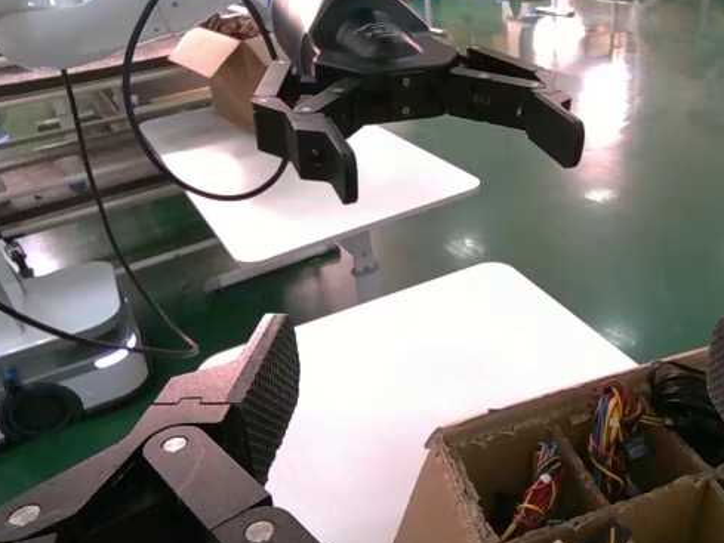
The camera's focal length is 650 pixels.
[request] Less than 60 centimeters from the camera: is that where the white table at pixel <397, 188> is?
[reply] No.
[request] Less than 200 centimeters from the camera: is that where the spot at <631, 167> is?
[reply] No.
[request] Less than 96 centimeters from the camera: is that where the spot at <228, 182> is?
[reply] No.
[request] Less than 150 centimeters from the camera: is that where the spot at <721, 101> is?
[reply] No.
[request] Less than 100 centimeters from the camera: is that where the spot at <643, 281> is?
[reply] No.
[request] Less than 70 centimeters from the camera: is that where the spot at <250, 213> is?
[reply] No.
